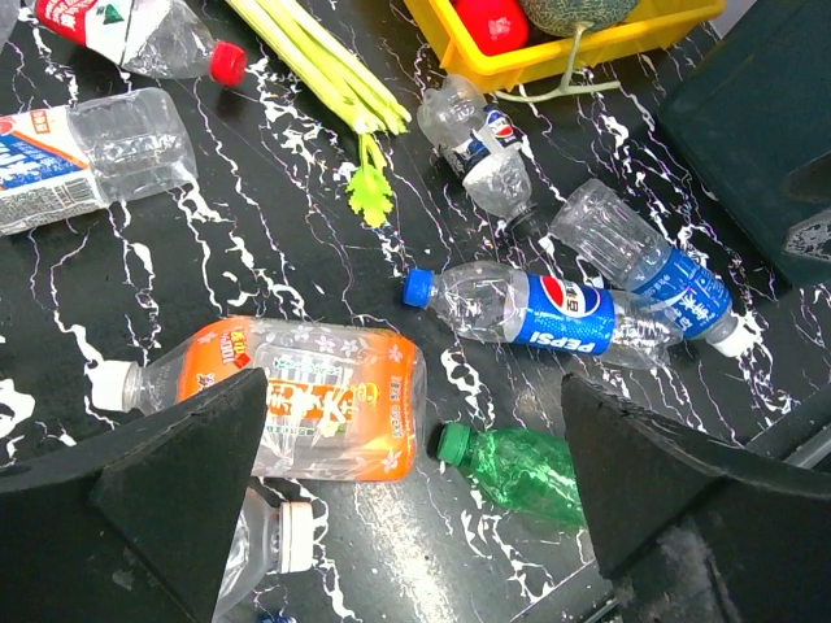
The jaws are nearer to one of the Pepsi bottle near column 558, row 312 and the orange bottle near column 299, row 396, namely the orange bottle.
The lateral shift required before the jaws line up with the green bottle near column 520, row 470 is 0.075 metres right.
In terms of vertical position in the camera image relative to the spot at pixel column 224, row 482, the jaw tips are further up.
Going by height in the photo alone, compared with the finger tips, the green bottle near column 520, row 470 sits lower.
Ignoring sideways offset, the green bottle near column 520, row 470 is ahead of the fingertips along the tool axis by 0.069 metres.
